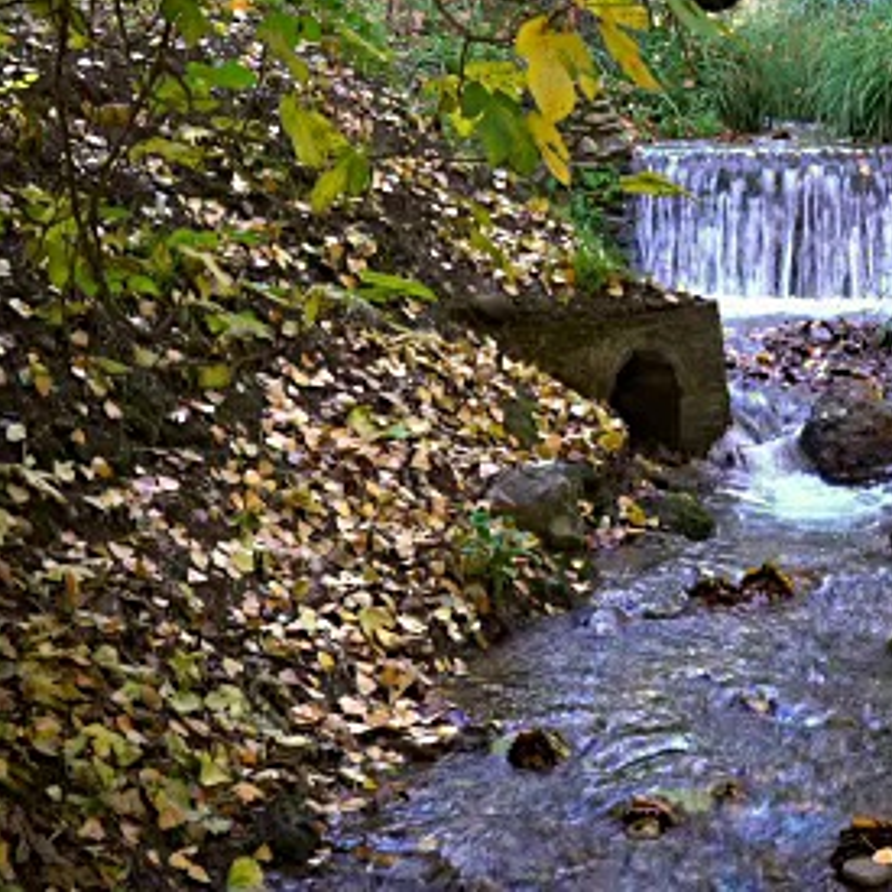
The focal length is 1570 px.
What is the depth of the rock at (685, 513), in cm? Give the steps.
Edge pixels: (646, 500), (715, 526)
Real size: about 34.0 cm
Size in the image = sqrt((715 - 646)^2 + (526 - 500)^2) = 74 px
Depth = focal length * real size / size in the image = 1570 * 34.0 / 74 = 721.4 cm
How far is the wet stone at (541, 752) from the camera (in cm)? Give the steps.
Edge pixels: (506, 749), (569, 749)
Real size: about 19.3 cm
Size in the image = 569 - 506 = 63 px
Depth = focal length * real size / size in the image = 1570 * 19.3 / 63 = 481.0 cm
